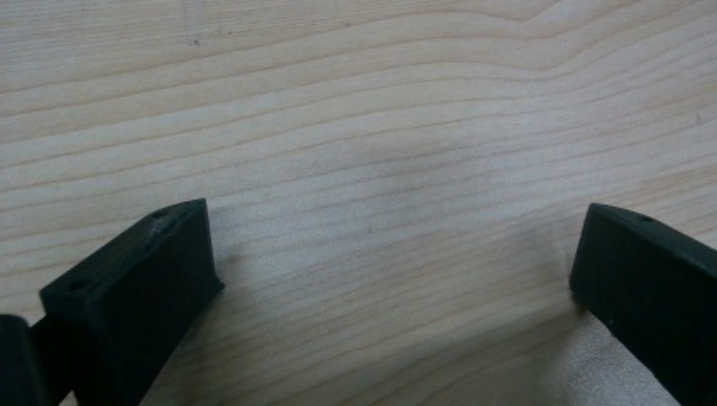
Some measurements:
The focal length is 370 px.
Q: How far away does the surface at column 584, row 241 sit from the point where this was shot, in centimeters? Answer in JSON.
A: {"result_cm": 8.1}
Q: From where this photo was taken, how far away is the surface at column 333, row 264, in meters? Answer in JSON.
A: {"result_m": 0.098}
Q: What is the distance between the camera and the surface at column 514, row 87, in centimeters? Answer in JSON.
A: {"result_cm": 12.3}
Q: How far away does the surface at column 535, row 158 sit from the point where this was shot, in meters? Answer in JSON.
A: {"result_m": 0.112}
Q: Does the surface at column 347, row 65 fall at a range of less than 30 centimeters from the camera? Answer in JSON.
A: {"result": true}
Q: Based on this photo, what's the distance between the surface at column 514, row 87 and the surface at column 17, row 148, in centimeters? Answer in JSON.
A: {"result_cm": 16.0}
